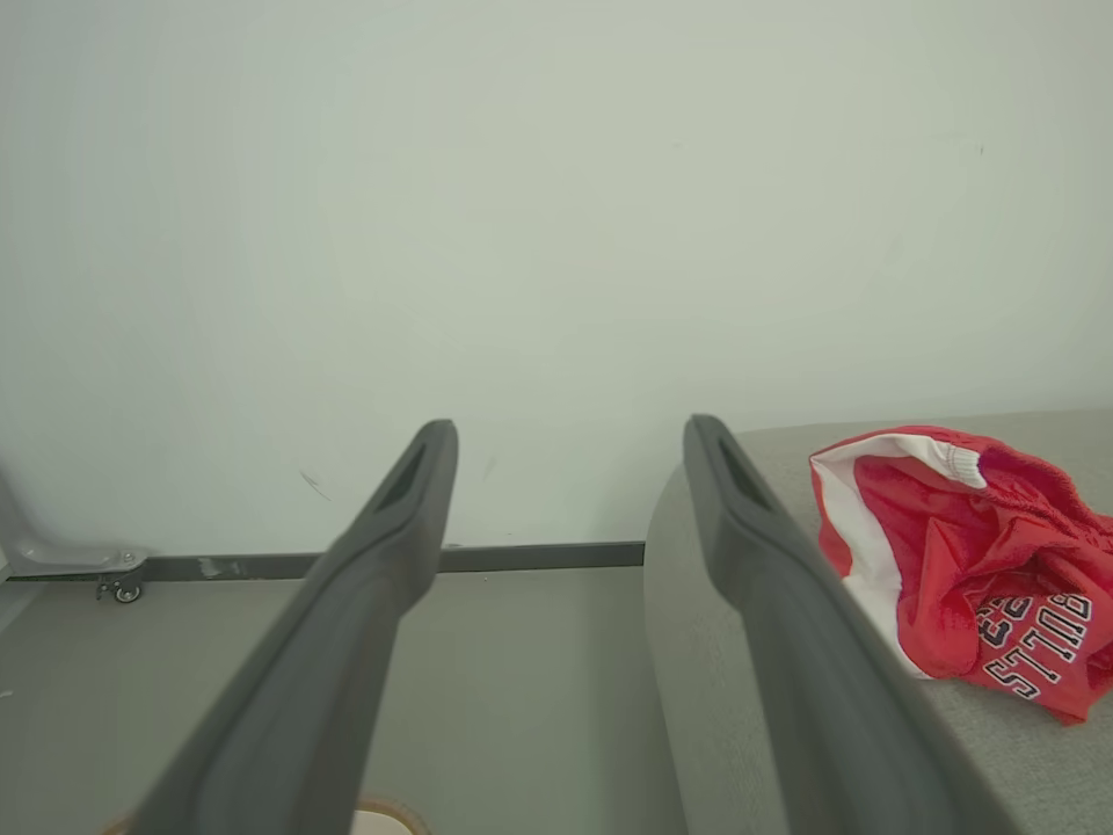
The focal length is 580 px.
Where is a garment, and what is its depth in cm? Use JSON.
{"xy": [1037, 598], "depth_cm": 28.3}
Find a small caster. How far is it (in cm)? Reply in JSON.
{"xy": [125, 583], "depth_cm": 89.8}
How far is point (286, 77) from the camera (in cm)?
60.8
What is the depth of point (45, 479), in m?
0.863
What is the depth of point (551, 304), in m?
0.718
